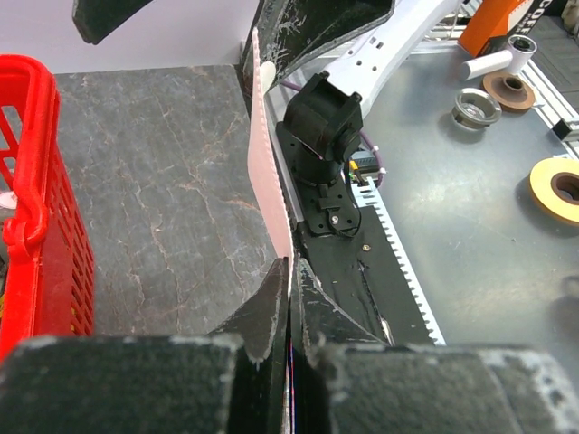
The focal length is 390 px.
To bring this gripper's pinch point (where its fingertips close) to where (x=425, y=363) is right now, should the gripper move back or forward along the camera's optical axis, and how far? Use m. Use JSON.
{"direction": "back", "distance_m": 0.117}

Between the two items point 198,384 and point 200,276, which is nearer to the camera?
point 198,384

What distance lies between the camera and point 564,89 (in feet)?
7.037

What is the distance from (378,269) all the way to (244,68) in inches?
16.17

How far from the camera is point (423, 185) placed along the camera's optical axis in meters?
0.574

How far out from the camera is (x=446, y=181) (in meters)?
0.585

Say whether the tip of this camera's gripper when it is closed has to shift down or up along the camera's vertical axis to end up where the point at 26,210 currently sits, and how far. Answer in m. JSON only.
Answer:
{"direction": "up", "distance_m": 0.023}

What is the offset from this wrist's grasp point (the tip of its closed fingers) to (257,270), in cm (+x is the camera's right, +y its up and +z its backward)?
(-3.9, -4.6, -32.2)

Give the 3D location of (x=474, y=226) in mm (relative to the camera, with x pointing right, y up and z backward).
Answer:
(261, -13, -545)

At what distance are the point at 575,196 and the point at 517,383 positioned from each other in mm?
691

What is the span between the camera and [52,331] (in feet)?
0.772

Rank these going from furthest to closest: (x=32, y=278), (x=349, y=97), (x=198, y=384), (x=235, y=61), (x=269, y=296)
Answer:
(x=235, y=61)
(x=349, y=97)
(x=32, y=278)
(x=269, y=296)
(x=198, y=384)

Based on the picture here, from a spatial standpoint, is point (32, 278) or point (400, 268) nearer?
point (32, 278)

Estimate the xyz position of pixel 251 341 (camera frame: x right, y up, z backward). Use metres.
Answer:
(-0.007, -0.024, -0.074)

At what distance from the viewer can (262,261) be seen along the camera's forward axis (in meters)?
0.479

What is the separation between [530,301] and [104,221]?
54.5 centimetres

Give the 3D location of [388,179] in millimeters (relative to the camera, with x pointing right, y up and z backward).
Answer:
(146, 55, -573)

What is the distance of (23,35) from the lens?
59.2 cm

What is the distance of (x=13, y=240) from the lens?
19.9cm

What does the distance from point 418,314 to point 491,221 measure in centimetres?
19.7

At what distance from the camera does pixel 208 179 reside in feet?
1.747

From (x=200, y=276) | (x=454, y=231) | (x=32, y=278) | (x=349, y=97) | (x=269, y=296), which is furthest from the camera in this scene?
(x=454, y=231)

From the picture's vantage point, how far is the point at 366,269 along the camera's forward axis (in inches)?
19.08

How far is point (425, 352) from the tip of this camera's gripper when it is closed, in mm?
117

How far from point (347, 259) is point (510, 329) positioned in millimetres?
215

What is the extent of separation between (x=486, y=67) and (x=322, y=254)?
0.496 meters

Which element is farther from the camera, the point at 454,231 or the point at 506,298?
the point at 454,231
